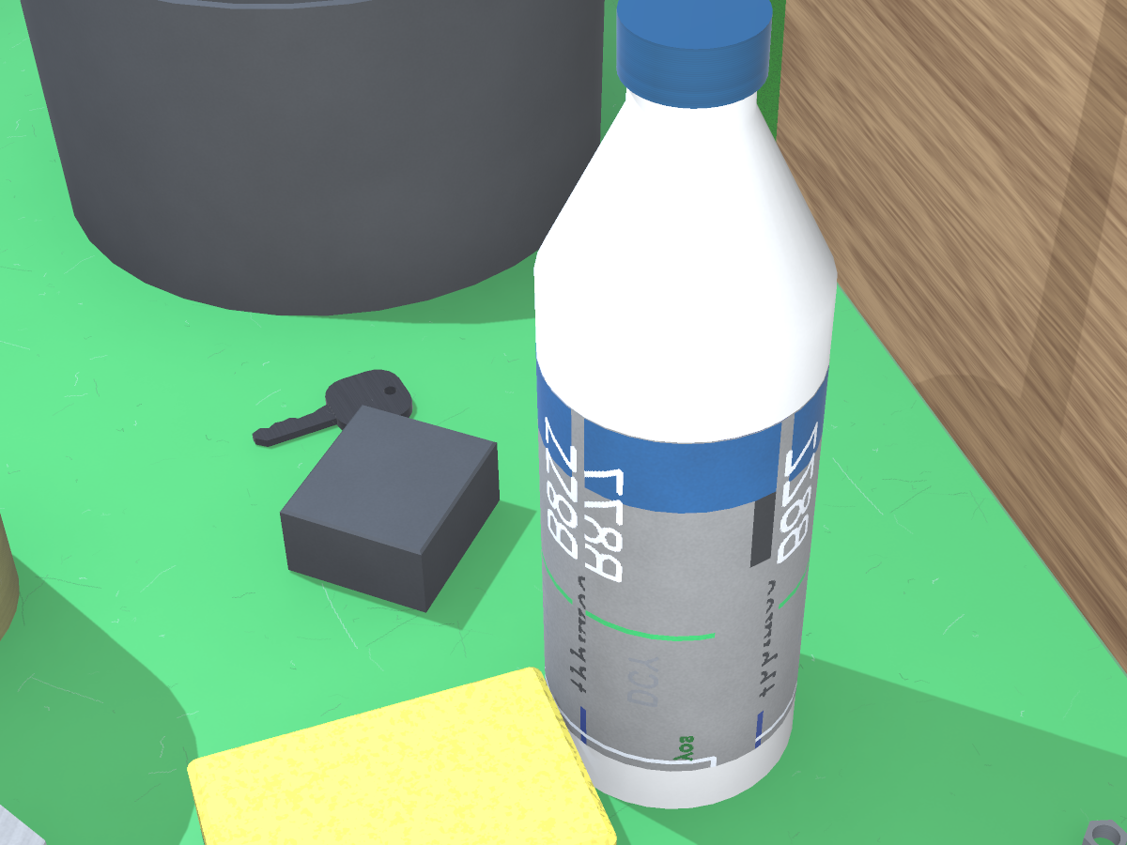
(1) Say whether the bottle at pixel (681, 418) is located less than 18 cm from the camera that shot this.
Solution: no
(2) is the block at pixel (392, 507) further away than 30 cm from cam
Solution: yes
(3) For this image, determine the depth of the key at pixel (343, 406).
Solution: 60 cm
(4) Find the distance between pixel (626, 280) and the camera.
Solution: 39 cm
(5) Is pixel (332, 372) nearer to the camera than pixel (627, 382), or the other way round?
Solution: pixel (627, 382)
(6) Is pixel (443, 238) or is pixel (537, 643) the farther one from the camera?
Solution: pixel (443, 238)
